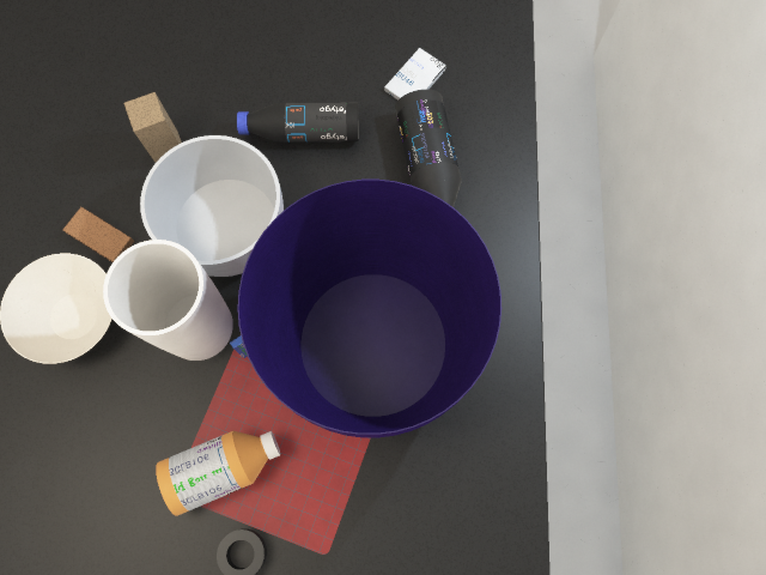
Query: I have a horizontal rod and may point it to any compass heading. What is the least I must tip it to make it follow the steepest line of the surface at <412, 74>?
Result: About 0 degrees
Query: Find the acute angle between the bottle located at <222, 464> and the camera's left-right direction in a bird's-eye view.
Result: About 23 degrees
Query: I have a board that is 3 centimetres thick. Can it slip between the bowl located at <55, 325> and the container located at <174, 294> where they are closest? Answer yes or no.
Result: Yes
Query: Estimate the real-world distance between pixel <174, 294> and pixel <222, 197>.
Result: About 15 centimetres
